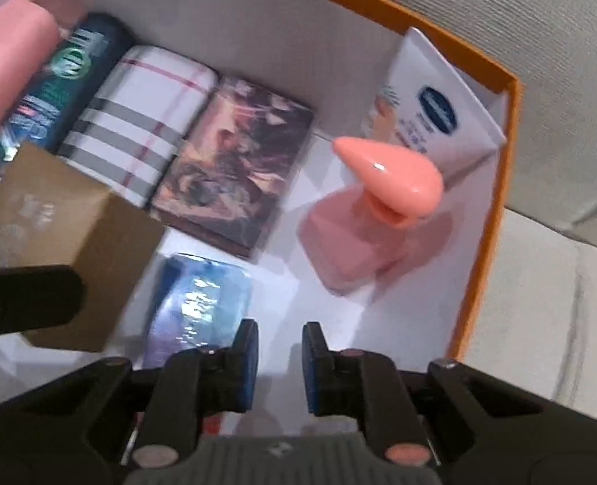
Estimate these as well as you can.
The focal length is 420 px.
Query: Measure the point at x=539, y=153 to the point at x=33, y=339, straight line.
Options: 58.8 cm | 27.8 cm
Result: 27.8 cm
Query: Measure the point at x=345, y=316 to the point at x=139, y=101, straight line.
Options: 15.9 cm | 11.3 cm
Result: 15.9 cm
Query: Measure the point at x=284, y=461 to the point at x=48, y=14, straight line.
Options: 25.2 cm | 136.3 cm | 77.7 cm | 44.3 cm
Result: 25.2 cm
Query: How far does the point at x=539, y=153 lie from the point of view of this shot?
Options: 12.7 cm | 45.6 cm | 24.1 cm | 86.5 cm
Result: 24.1 cm
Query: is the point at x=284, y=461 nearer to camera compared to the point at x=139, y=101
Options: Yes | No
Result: Yes
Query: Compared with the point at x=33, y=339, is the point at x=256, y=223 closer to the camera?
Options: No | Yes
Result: No
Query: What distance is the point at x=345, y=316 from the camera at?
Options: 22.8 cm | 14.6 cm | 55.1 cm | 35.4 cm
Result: 22.8 cm
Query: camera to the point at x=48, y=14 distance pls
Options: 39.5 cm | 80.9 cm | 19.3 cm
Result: 19.3 cm
